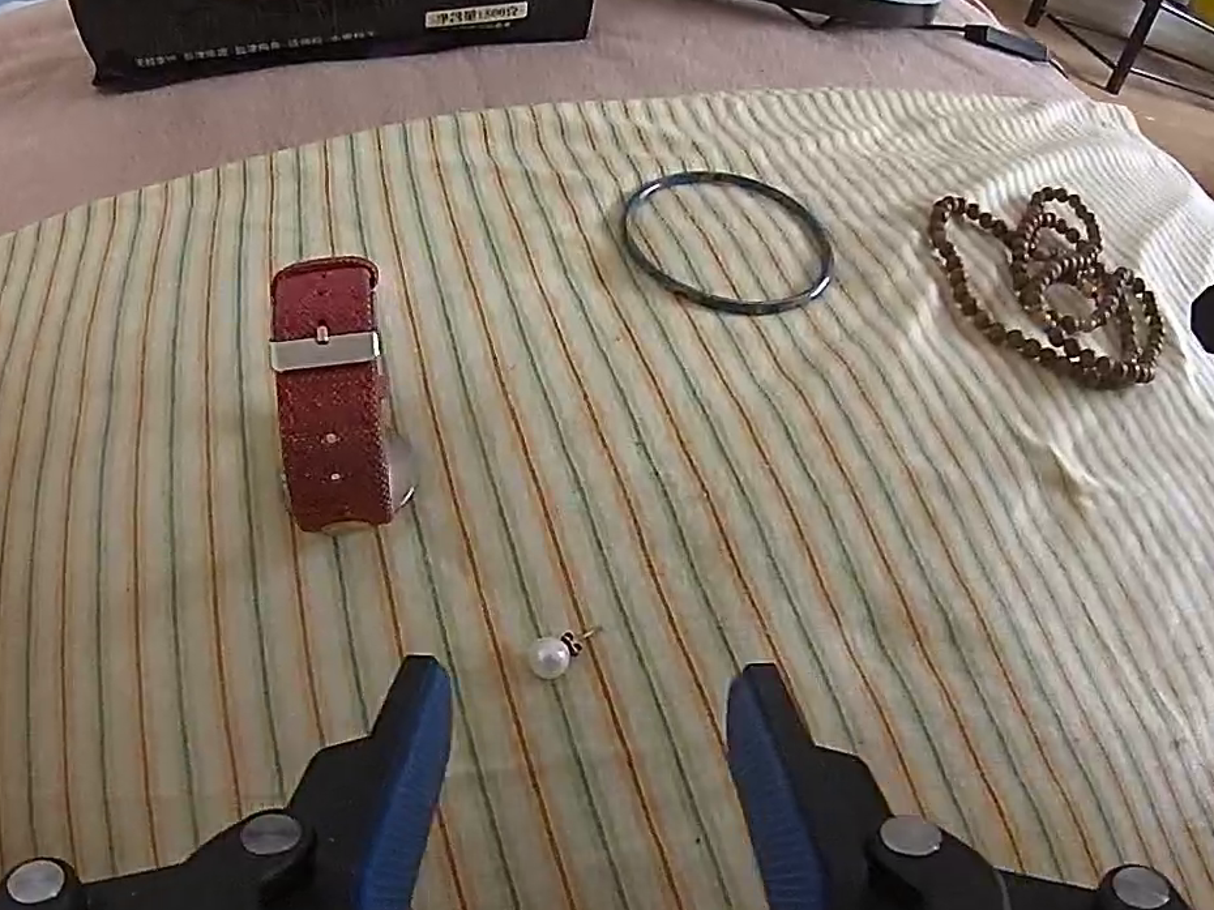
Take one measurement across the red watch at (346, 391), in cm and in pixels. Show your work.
Physical size ≈ 2.0 cm
Edge pixels: (277, 402), (388, 386)
Size in the image = sqrt((388 - 277)^2 + (402 - 386)^2) = 112 px
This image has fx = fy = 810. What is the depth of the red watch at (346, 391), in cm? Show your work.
Depth = focal length * physical size / size in the image = 810 * 2.0 / 112 = 14.5 cm
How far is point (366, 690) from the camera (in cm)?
15.2
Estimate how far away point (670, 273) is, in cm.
23.6
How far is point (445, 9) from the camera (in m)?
0.302
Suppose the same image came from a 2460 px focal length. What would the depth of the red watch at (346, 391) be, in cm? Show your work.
Depth = focal length * physical size / size in the image = 2460 * 2.0 / 112 = 43.9 cm
